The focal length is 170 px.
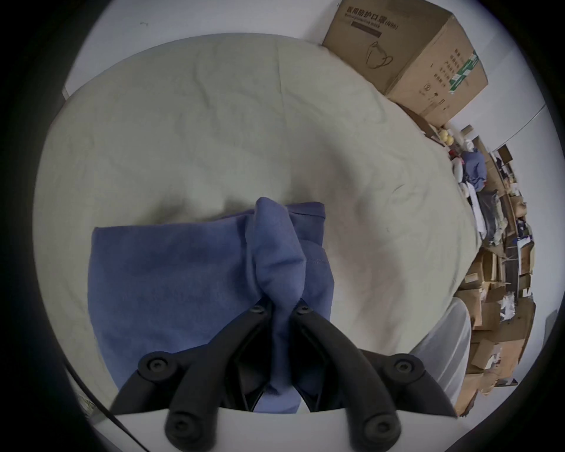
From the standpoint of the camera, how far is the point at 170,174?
0.477ft

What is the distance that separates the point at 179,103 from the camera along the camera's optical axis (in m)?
0.175

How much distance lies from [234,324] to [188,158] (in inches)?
6.66

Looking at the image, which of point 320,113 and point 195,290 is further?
point 320,113

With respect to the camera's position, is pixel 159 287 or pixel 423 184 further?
pixel 423 184

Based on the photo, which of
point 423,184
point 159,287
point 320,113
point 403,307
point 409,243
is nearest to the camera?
point 159,287

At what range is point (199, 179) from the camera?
0.152 m

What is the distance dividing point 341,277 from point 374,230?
2.99 inches

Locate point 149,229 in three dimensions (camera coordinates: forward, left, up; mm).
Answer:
(118, 119, -3)

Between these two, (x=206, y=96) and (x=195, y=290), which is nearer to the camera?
(x=195, y=290)

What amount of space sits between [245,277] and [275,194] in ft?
0.287

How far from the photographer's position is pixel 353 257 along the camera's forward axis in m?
0.171

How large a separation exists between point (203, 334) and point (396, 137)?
46.2 centimetres

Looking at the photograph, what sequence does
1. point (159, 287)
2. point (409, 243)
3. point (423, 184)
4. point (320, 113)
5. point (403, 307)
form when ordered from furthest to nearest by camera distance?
1. point (423, 184)
2. point (320, 113)
3. point (409, 243)
4. point (403, 307)
5. point (159, 287)

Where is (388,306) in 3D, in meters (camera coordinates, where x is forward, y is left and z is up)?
(0.174, -0.139, -0.105)

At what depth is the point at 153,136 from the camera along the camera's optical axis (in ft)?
0.497

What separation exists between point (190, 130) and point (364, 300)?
0.294 m

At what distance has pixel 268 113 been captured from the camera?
0.661ft

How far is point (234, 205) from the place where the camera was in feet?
0.503

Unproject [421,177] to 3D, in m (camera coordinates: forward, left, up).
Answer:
(0.265, -0.295, 0.104)

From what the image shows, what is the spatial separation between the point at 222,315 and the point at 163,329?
5.6cm

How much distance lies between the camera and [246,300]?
11.8 cm

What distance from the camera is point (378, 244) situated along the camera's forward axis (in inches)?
7.27
